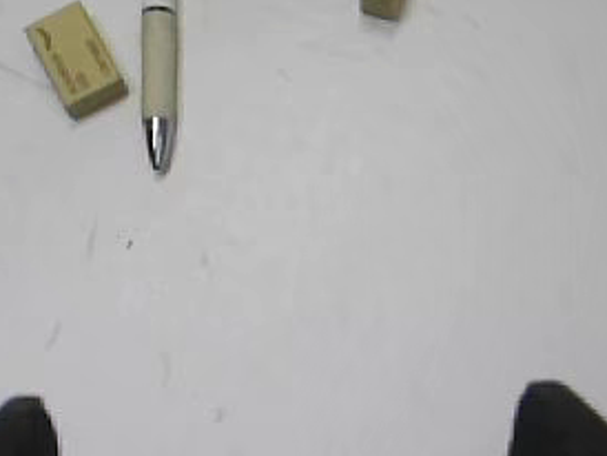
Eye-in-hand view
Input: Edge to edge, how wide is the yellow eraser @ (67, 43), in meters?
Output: About 0.020 m.
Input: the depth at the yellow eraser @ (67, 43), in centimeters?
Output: About 35.5 cm.
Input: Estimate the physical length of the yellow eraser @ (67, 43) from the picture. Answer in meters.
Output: About 0.035 m.
